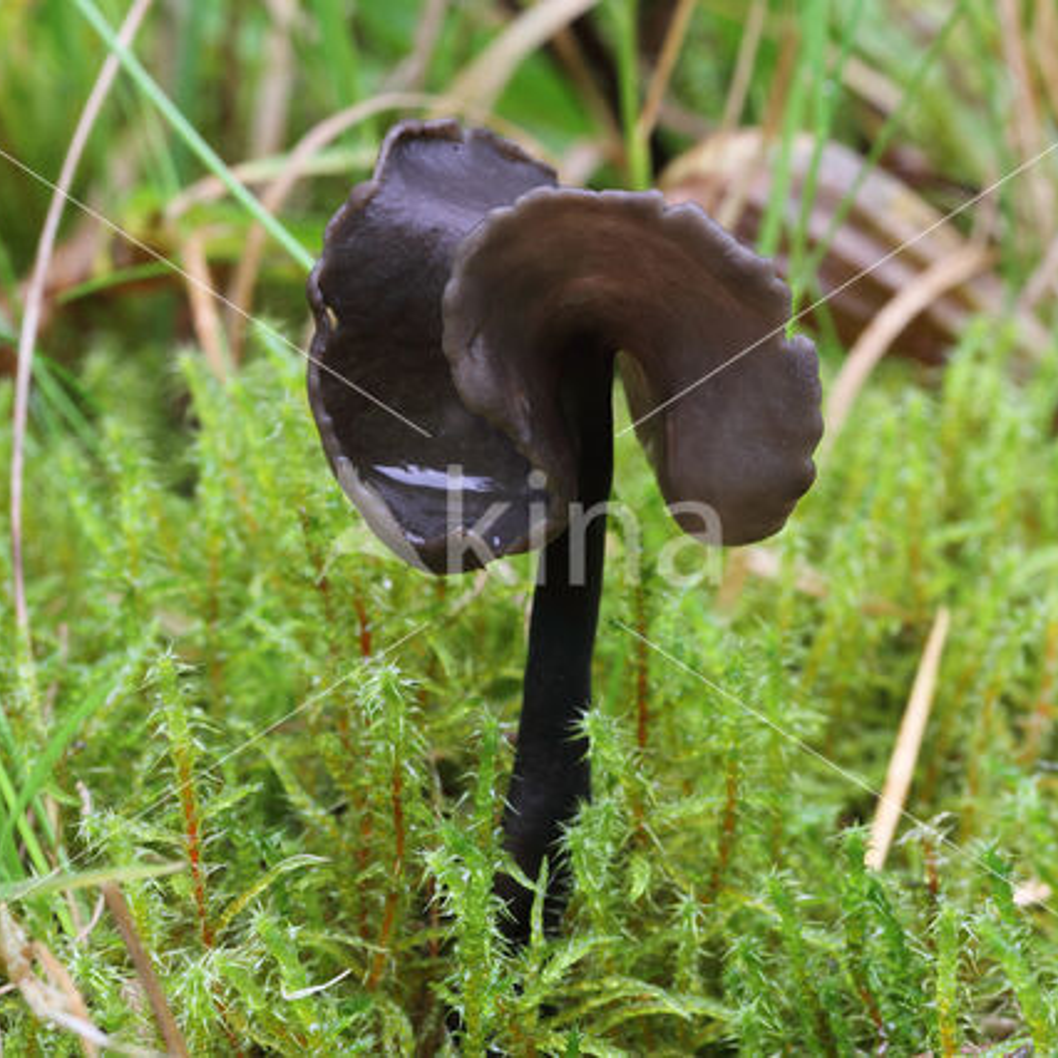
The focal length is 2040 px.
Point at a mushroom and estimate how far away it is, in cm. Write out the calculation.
Location: (532, 413)
Opposite edges: (495, 137), (555, 927)
Apparent size = √((555 − 495)² + (927 − 137)²) = 792 px
Physical size ≈ 5.2 cm
Depth = focal length × physical size ÷ apparent size = 2040 × 5.2 ÷ 792 = 13.4 cm
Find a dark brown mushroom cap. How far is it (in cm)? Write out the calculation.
Location: (403, 351)
Opposite edges: (408, 122), (423, 565)
Apparent size = √((423 − 408)² + (565 − 122)²) = 443 px
Physical size ≈ 3.0 cm
Depth = focal length × physical size ÷ apparent size = 2040 × 3.0 ÷ 443 = 13.8 cm
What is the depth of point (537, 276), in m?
0.128
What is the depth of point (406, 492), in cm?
13.7
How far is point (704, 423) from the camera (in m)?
0.133
